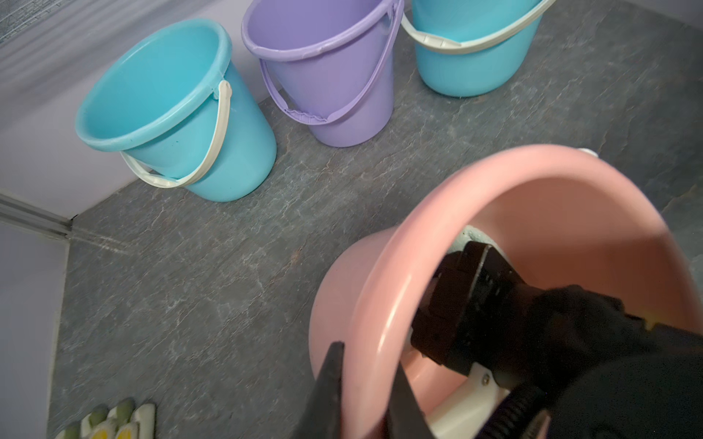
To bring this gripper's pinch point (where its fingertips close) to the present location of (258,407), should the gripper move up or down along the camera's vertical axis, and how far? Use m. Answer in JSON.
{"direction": "down", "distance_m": 0.163}

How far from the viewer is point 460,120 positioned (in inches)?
15.59

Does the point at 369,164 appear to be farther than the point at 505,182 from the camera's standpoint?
Yes

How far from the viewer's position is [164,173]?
0.349m

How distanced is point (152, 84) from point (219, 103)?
0.198m

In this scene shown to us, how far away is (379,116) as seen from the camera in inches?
15.48

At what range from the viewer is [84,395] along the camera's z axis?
35.4 centimetres

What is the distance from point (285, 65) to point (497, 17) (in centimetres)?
25.4

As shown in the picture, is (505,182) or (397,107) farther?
(397,107)

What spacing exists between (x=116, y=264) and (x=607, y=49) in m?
0.894

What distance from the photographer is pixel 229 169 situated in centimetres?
36.4

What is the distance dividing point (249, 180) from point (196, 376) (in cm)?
26.8

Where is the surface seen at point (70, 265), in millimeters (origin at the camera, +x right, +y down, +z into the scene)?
(-548, 88, 474)

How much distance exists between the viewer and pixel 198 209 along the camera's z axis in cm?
45.4

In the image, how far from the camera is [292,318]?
32.9cm

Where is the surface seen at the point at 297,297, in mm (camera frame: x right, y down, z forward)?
(-79, 105, 338)

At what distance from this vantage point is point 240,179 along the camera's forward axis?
39.1 centimetres

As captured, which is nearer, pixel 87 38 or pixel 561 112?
pixel 561 112

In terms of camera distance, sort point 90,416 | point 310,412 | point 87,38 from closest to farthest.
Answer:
1. point 310,412
2. point 90,416
3. point 87,38

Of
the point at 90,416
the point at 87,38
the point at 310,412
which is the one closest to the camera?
the point at 310,412

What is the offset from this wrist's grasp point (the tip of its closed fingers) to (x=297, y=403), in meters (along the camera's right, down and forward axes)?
(-0.067, 0.153, 0.191)

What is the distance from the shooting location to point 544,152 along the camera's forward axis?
0.298 feet

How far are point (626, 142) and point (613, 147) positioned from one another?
0.017 meters

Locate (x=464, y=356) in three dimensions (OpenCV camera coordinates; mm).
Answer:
(55, 66, 124)

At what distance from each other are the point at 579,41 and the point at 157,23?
2.326 ft

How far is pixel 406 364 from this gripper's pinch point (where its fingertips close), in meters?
0.069

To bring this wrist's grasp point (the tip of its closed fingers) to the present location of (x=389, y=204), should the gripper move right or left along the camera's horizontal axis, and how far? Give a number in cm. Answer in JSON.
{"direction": "right", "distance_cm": 5.1}
